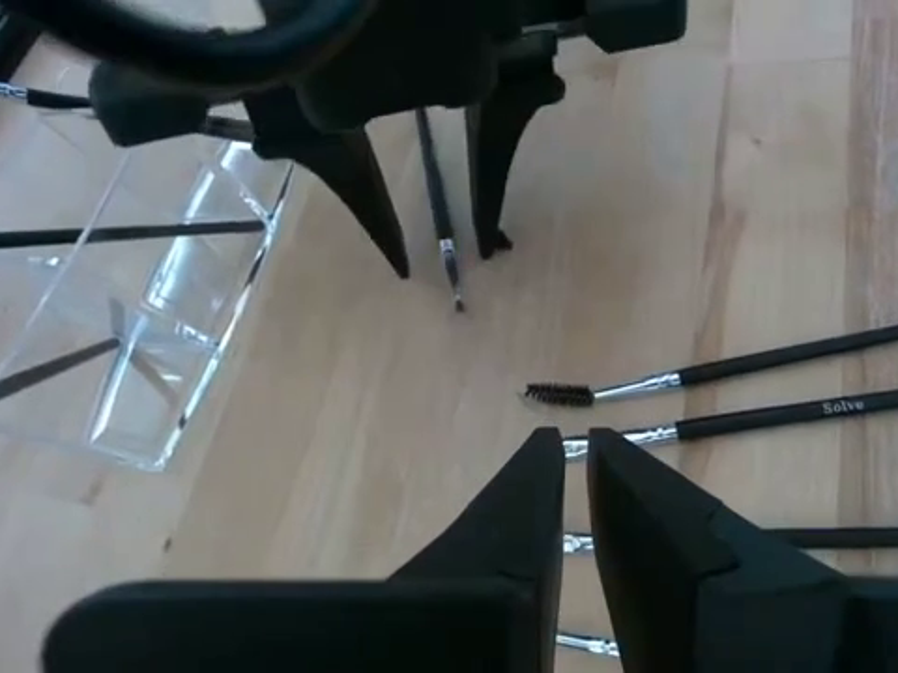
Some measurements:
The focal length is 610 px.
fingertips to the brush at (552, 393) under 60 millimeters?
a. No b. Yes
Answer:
a. No
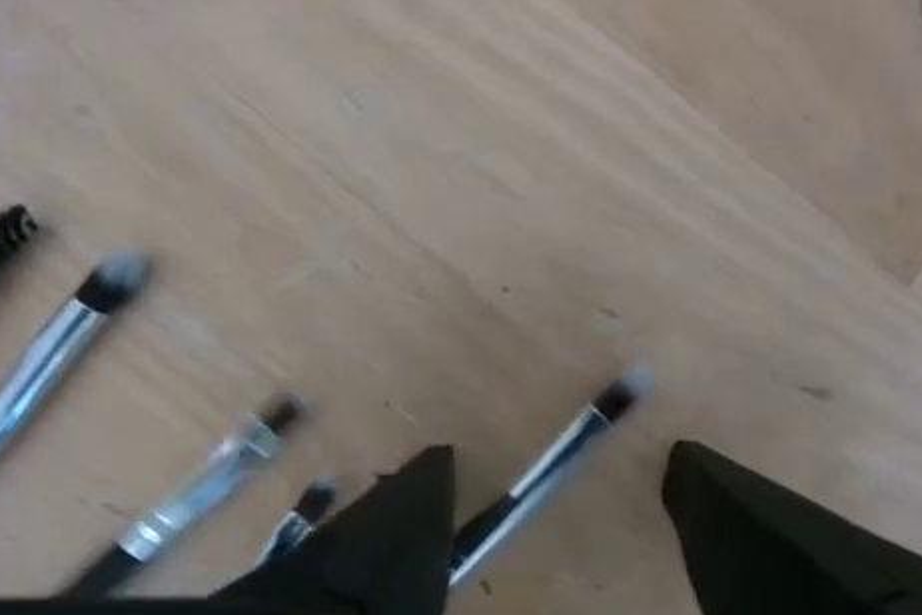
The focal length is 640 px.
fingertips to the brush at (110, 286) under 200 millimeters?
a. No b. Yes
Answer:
b. Yes
